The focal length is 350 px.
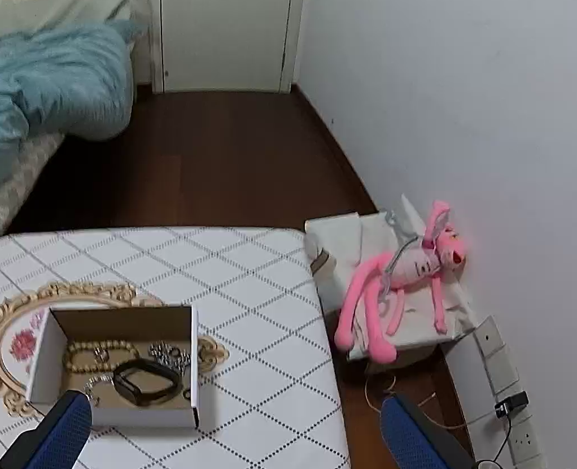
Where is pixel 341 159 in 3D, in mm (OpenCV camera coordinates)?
(255, -361, 1627)

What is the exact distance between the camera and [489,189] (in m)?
0.722

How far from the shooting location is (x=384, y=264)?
871mm

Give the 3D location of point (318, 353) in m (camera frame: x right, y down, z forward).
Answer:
(0.040, 0.148, 0.423)

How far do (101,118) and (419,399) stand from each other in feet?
4.273

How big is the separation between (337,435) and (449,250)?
572 mm

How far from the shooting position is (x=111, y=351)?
0.368 meters

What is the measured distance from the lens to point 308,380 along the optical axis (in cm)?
39.3

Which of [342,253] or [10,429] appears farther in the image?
[342,253]

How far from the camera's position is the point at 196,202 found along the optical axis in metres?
1.304

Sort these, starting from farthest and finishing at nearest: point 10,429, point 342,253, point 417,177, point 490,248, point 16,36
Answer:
point 16,36, point 417,177, point 342,253, point 490,248, point 10,429

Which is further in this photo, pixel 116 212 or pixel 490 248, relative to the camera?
pixel 116 212

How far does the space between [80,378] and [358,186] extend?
1.298 meters

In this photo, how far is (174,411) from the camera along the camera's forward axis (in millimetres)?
281

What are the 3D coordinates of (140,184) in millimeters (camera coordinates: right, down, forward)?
(-599, -223, 1341)

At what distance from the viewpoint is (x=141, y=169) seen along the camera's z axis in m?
1.416

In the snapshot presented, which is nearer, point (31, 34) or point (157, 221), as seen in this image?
point (157, 221)

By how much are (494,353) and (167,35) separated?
2.277 meters

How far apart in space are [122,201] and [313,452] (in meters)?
1.200

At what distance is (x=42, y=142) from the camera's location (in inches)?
29.59

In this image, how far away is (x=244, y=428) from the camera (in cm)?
33.7

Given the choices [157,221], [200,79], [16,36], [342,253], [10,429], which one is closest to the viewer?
[10,429]

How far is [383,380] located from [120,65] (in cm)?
152.7
